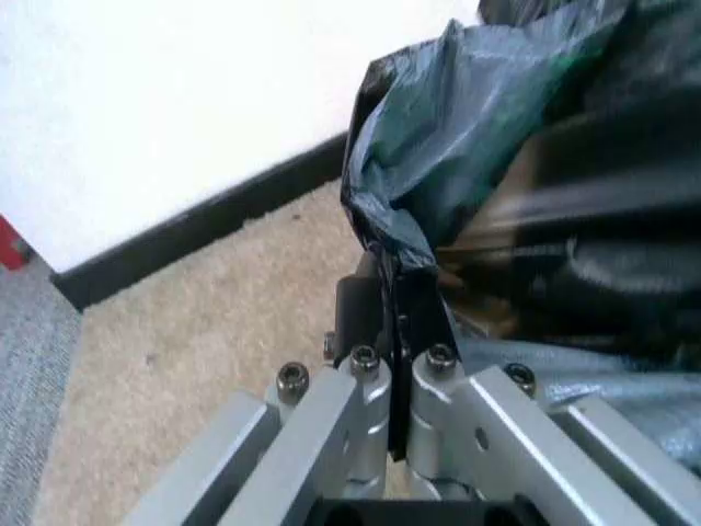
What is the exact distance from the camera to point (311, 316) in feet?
1.408

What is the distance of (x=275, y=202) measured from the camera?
1.766 ft

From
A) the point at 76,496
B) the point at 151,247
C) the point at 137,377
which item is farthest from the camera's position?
the point at 151,247

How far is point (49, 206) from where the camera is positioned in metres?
0.452

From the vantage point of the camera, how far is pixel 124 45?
15.17 inches

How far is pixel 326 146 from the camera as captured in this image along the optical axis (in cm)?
51.7

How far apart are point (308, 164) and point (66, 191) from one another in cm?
31.4

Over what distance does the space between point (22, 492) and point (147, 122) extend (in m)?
0.346

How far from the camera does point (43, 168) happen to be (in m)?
0.426

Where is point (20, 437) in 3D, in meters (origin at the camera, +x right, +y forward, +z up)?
(-0.409, 0.437, -0.160)

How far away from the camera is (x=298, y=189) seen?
1.765 feet

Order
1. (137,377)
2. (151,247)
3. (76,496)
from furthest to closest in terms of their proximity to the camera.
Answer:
(151,247) > (137,377) > (76,496)

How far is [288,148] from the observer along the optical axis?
1.664 feet

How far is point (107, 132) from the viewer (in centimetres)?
42.6

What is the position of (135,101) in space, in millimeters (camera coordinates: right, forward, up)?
(-254, 418, 147)

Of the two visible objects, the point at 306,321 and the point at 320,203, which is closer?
the point at 306,321

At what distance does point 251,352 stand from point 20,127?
32.3cm

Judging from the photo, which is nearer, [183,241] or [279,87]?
[279,87]

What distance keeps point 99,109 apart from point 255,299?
24.8cm

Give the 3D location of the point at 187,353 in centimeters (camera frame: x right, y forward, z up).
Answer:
(-20.2, 44.3, -8.2)

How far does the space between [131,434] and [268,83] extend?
0.354 metres

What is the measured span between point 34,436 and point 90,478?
0.119 m
